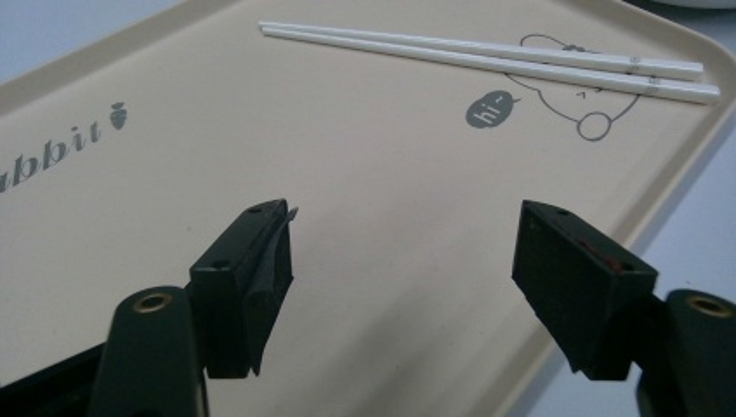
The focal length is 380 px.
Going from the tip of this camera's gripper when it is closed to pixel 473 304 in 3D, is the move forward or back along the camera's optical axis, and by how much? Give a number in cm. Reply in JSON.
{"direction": "forward", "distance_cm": 2.8}

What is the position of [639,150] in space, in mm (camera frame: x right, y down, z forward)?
(129, -27, 176)

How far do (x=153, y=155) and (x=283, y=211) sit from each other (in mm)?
120

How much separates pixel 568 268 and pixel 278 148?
0.139 m

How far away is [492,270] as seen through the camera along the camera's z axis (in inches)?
5.80

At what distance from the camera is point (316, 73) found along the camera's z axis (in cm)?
20.8

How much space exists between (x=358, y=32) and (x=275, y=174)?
0.351ft

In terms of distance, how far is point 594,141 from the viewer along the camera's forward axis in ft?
0.588

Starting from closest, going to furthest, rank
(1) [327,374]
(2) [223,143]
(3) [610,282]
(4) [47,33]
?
(3) [610,282]
(1) [327,374]
(2) [223,143]
(4) [47,33]

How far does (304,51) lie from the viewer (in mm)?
219

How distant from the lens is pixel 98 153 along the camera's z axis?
0.182m

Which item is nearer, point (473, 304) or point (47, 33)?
point (473, 304)

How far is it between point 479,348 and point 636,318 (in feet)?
0.232

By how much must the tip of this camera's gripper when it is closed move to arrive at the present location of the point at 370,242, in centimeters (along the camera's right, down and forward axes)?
(-0.9, 0.7, 4.2)

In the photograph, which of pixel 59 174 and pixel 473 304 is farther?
pixel 59 174

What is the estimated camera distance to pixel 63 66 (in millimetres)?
204

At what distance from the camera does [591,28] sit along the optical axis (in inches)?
8.76

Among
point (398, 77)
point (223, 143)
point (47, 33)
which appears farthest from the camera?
point (47, 33)

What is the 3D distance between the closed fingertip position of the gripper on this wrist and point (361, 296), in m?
0.043

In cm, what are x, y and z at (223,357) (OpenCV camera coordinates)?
(-2.7, 2.8, 7.1)

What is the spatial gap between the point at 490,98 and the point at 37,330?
8.70 inches

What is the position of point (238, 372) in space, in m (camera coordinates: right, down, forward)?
(-0.025, 0.032, 0.072)

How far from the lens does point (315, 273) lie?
0.148m

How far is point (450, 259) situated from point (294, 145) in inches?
3.60

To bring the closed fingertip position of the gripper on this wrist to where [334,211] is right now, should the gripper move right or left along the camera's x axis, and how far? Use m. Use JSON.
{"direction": "left", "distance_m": 0.025}

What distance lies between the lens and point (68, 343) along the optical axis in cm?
13.7

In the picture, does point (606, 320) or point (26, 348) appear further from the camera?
point (26, 348)
